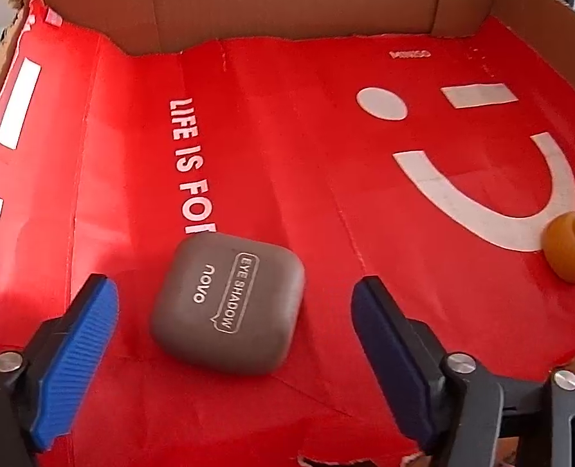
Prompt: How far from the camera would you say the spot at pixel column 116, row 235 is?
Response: 0.152 meters

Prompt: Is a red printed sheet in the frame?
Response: Yes

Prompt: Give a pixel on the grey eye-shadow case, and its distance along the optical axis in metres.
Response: column 228, row 314, 0.127 meters

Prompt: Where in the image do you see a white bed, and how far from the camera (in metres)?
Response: White bed not found

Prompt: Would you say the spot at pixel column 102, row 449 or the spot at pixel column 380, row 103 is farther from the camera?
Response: The spot at pixel column 380, row 103

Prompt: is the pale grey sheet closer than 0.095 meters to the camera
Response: Not found

